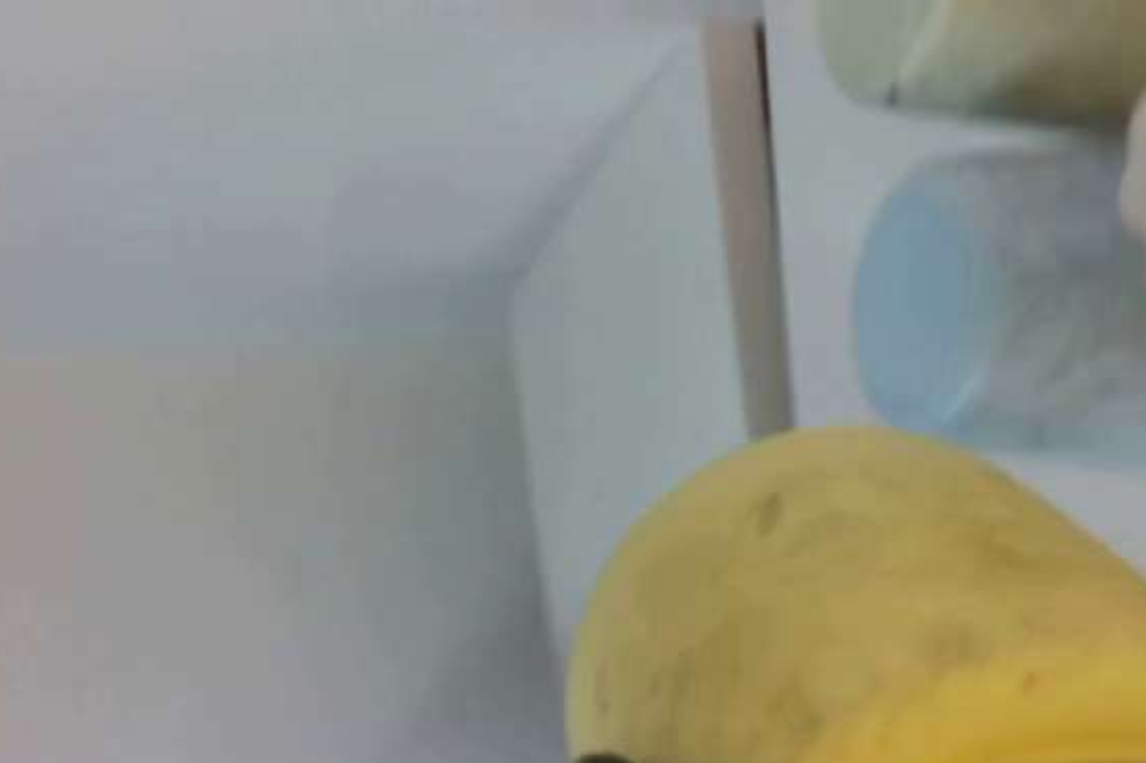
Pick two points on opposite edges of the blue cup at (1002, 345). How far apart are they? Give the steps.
Actual size ~ 5.7 cm
Edges: (1002, 152), (1002, 450)
Size in pixels = 450 - 152 = 298 px
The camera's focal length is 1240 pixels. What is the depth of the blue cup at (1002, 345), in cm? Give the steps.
Depth = focal length * actual size / size in pixels = 1240 * 5.7 / 298 = 23.7 cm
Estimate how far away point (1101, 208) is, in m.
0.23
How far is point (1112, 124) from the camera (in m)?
0.26
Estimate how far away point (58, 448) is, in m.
1.14
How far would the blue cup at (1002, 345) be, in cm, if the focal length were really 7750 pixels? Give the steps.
Depth = focal length * actual size / size in pixels = 7750 * 5.7 / 298 = 148.2 cm
